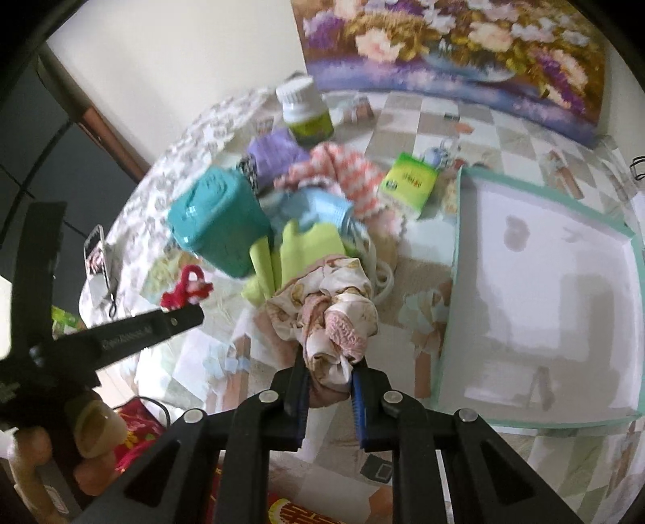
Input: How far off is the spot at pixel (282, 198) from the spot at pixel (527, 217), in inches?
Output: 11.4
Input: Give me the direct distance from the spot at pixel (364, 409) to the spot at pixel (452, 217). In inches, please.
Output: 8.6
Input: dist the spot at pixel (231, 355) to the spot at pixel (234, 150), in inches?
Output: 13.2
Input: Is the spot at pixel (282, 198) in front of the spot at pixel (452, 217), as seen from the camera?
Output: No.
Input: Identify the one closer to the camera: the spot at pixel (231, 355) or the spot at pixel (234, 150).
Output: spot at pixel (231, 355)
